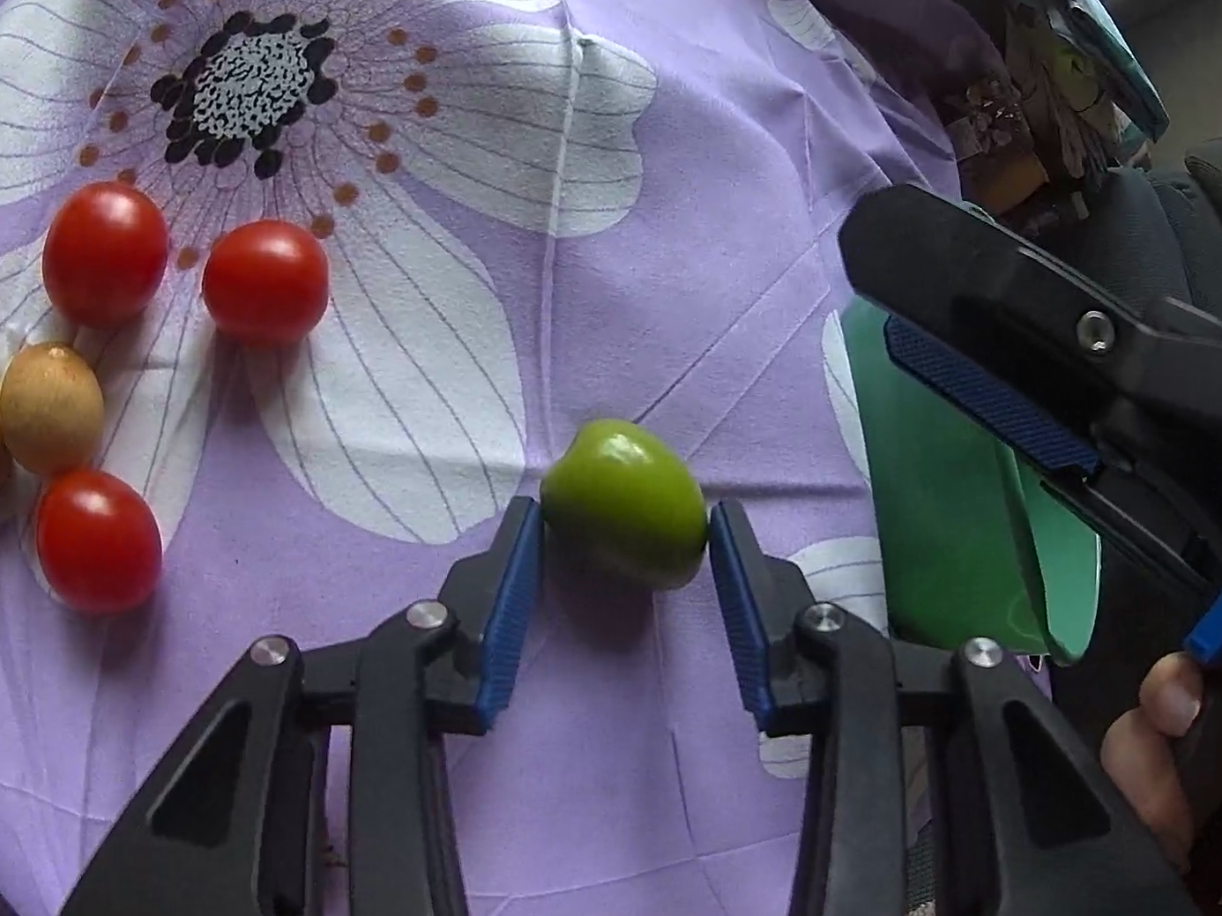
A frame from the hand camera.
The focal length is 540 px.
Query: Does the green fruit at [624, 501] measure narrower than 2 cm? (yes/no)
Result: no
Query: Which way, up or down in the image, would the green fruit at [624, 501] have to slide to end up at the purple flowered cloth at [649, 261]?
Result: up
